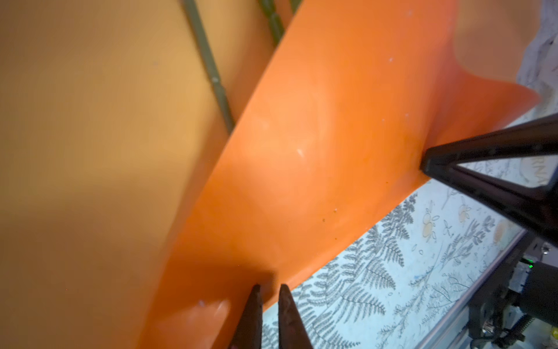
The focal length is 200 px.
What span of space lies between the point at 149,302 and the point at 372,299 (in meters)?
0.14

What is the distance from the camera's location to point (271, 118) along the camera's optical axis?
0.07 m

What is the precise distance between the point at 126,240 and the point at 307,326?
0.350 feet

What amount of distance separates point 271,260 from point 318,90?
7.5 centimetres

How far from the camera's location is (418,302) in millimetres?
171

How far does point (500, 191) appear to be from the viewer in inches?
3.93

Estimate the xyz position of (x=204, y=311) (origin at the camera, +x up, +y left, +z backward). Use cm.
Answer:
(-5.4, 3.0, -8.7)

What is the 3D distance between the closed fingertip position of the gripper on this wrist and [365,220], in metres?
0.07

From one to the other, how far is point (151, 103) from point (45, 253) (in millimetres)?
55

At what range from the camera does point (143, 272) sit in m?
0.07

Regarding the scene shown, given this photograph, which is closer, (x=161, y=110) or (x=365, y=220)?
(x=161, y=110)

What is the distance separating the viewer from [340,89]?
0.08 metres

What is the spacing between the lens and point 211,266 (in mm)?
85

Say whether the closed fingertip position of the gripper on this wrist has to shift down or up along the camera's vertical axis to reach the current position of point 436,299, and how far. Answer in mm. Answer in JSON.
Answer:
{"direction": "down", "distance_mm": 53}

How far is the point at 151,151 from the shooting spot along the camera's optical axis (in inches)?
2.69

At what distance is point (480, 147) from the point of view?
0.10 meters

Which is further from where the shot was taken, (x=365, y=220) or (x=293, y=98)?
(x=365, y=220)

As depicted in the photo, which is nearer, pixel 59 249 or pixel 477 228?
pixel 59 249

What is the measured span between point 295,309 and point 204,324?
44mm

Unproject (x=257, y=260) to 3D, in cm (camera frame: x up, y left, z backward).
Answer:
(-3.5, 0.7, -9.4)

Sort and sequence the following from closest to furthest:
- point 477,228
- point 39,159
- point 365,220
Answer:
point 39,159, point 365,220, point 477,228

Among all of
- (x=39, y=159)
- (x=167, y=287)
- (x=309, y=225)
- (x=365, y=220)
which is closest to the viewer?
(x=39, y=159)

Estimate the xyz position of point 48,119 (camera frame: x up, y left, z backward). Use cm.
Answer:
(1.7, 6.4, -5.6)

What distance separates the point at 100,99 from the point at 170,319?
8.1 cm

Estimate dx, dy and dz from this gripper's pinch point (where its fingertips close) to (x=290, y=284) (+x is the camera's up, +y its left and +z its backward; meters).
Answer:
(-0.001, -0.011, -0.011)

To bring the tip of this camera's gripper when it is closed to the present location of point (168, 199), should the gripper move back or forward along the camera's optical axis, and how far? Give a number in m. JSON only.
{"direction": "back", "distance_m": 0.021}

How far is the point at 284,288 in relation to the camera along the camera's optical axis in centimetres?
8.7
